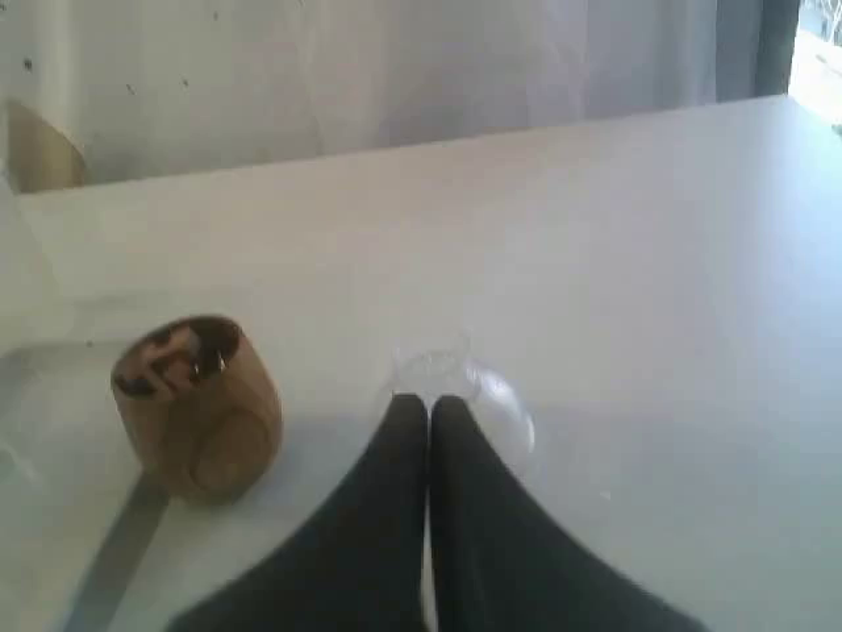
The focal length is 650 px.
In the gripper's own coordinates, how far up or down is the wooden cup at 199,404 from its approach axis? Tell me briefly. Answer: It's 80 millimetres down in the gripper's frame.
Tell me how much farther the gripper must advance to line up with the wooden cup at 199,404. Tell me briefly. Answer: 160 millimetres more.
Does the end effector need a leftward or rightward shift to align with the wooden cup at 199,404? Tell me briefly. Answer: Left, that's it.
